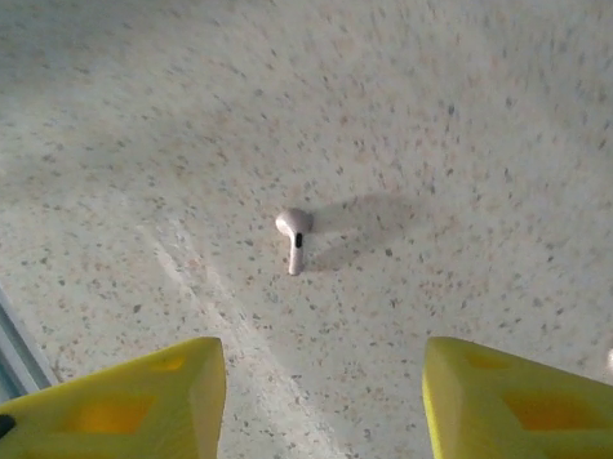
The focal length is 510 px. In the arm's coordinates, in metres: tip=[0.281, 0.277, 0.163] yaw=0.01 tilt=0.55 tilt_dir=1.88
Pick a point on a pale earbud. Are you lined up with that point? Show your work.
Pale earbud: pixel (294, 223)
Spot straight below the gripper: (379, 265)
Error right in the image ≈ -0.041 m
Error up in the image ≈ 0.020 m
Image right, in the arm's axes = (cos(yaw), sin(yaw)) = (cos(0.01), sin(0.01)) = (1.000, 0.010)
Image up, in the arm's axes = (-sin(yaw), cos(yaw)) = (-0.010, 1.000)
Move = error right × image right + error up × image up = -0.041 × (1.000, 0.010) + 0.020 × (-0.010, 1.000) = (-0.041, 0.020) m
New position = tip + move = (0.281, 0.277) + (-0.041, 0.020) = (0.240, 0.297) m
Distance to move = √((-0.041)² + 0.020²) = 0.046 m
Lined up (within 0.02 m)? 0.046 ≥ 0.02, so no
